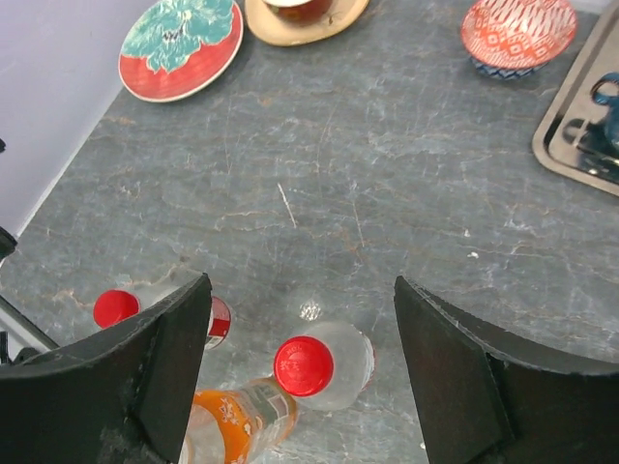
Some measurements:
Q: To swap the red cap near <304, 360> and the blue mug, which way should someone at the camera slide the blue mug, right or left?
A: Left
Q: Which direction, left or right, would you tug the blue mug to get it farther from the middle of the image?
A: Right
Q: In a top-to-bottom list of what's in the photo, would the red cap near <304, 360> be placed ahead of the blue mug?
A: No
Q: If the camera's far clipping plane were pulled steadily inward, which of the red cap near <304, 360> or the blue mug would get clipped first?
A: The blue mug
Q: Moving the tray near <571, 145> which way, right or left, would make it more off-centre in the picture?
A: Right
